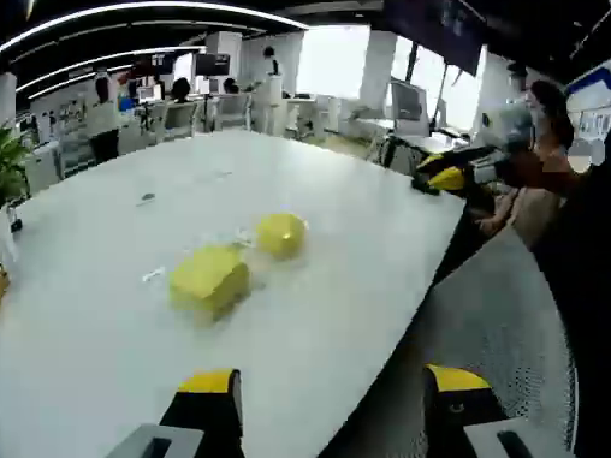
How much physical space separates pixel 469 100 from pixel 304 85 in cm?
360.2

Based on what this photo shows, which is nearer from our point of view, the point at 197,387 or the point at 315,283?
the point at 197,387

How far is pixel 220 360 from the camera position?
0.240 m

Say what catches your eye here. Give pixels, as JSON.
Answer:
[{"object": "white table", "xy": [101, 325]}, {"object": "rounder block", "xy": [283, 235]}, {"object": "squarer block", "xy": [209, 279]}]

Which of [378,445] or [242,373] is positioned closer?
[378,445]

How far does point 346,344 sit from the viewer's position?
28.2 centimetres

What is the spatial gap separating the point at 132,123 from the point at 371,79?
4.517 m

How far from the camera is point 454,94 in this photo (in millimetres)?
3747

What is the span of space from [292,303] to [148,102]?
2727 mm

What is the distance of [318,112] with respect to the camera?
3.432 m

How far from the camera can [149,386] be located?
0.189 meters

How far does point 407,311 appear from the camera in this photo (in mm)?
342

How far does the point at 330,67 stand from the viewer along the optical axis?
4.894m

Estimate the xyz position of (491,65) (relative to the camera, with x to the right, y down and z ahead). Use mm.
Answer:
(3028, -2960, 2806)

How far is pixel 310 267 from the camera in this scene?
16.47 inches

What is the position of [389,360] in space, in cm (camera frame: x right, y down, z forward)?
(9.7, 15.6, 26.2)

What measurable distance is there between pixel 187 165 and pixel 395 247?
826 mm
